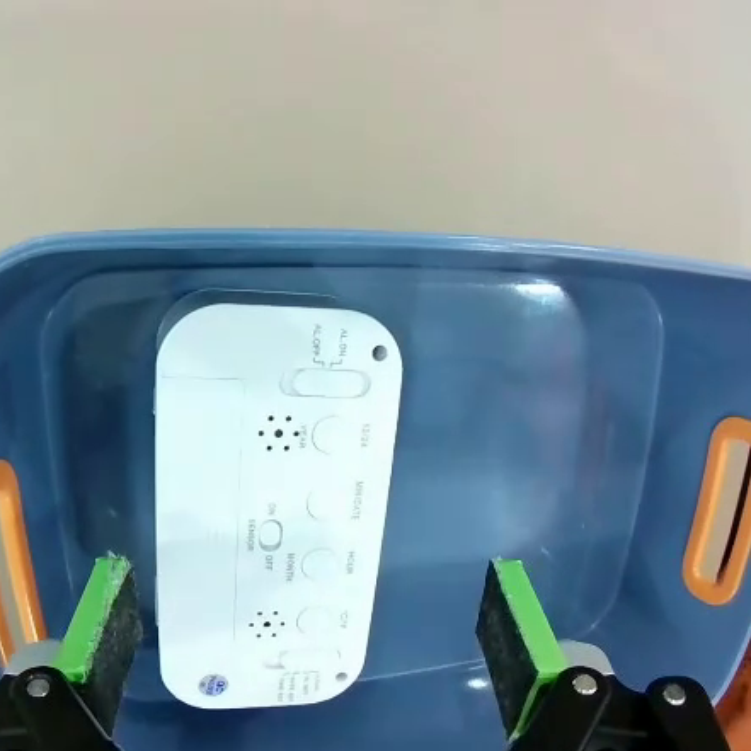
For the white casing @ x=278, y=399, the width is 2.6 inches.
